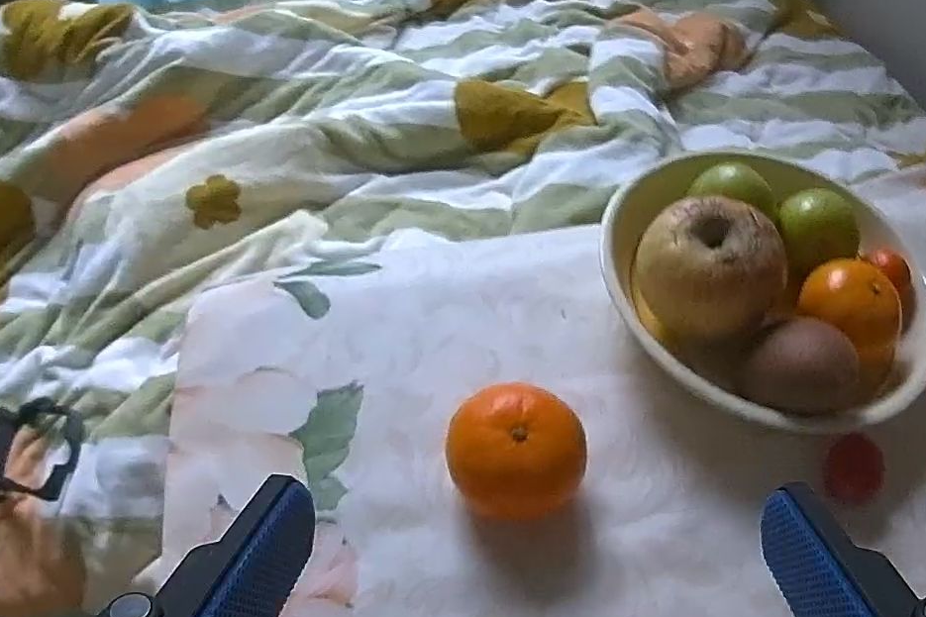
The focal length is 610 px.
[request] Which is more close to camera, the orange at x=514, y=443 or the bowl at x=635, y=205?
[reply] the orange
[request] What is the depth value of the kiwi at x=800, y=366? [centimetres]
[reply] 24.3 centimetres
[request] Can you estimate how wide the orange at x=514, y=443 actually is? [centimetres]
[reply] 5.6 centimetres
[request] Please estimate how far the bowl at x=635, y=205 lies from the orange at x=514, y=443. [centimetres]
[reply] 17.1 centimetres
